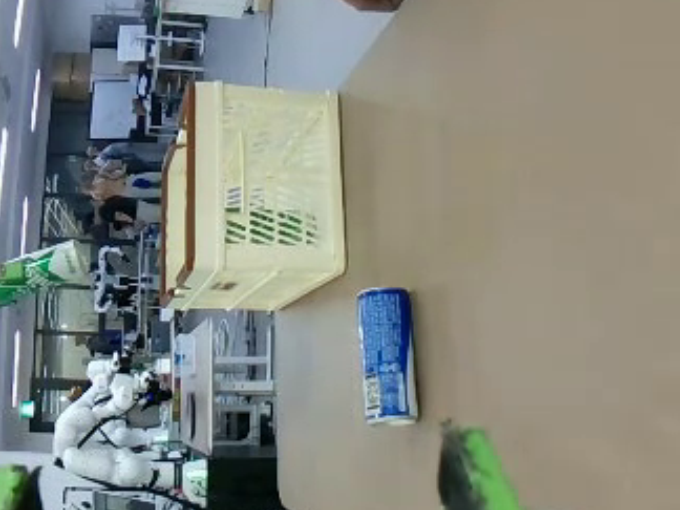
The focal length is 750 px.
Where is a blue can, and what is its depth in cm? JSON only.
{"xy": [383, 309], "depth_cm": 74.1}
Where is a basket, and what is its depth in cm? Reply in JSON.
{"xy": [252, 179], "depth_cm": 95.1}
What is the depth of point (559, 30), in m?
0.505
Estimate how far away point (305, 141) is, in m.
0.983
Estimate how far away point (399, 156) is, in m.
0.805
